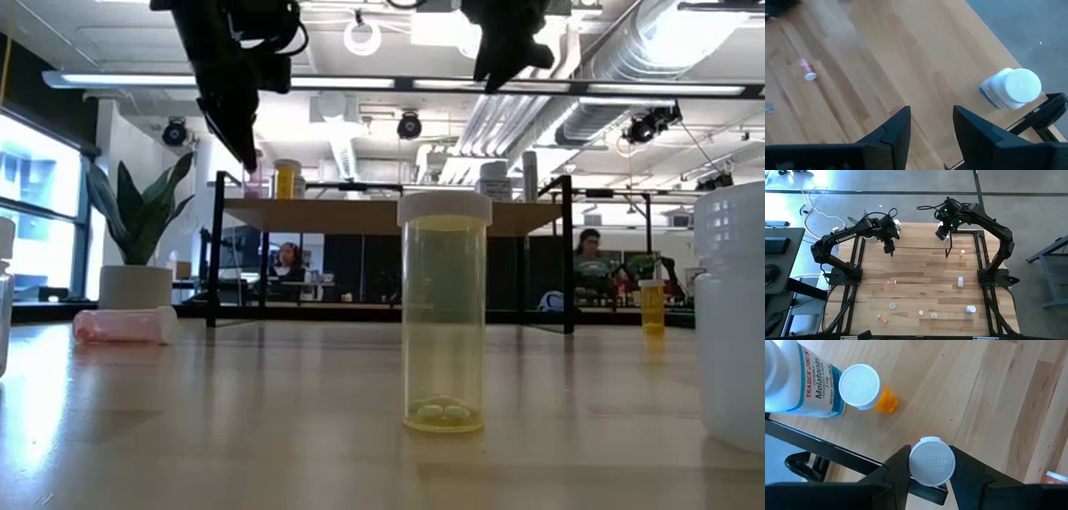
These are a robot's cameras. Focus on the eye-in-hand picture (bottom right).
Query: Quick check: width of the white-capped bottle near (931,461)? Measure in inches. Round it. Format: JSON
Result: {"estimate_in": 1}
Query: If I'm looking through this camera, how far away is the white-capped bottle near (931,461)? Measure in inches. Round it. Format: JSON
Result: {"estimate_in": 3}
